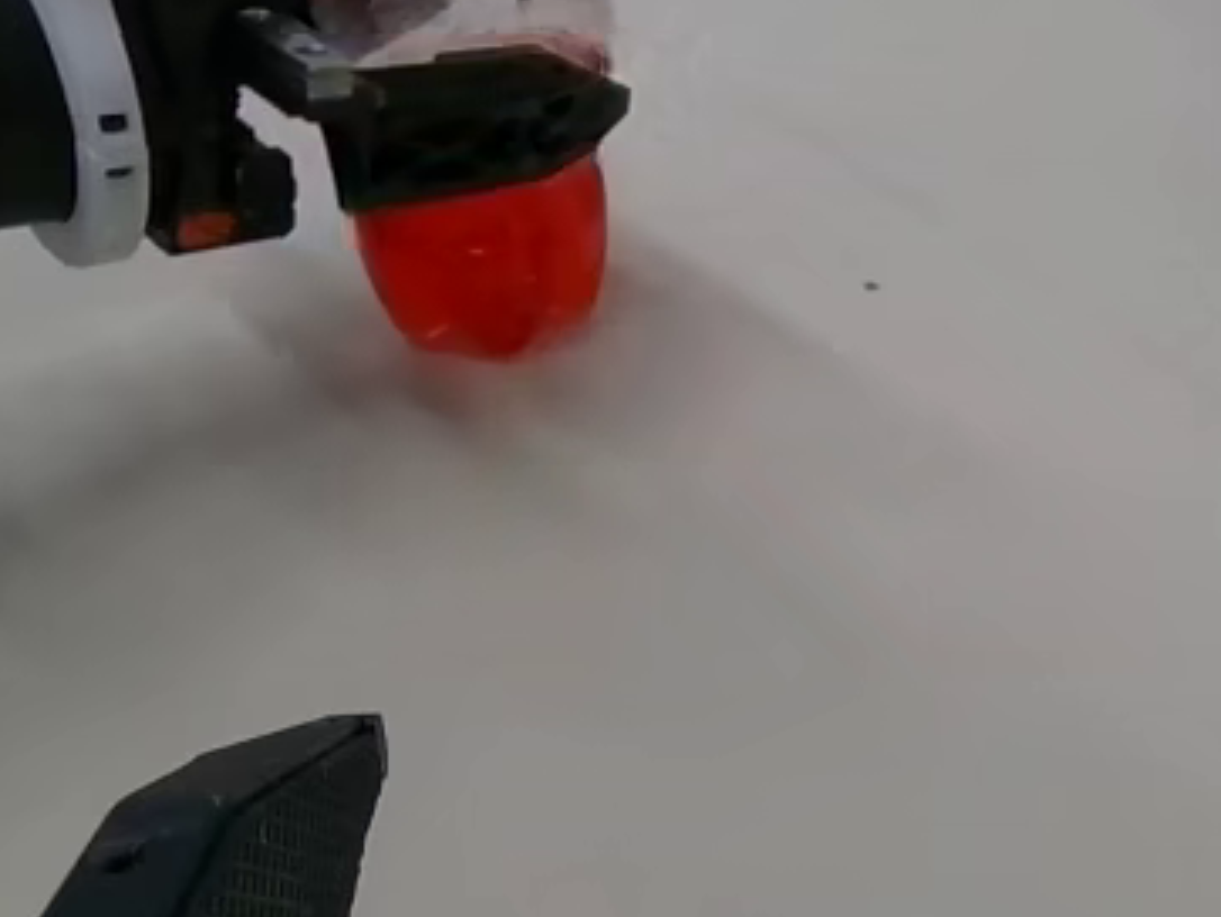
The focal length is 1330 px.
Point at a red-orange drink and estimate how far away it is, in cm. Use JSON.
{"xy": [487, 257], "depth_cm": 31.8}
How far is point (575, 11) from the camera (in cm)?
28.5
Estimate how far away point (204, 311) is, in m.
0.36
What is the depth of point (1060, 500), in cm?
30.1
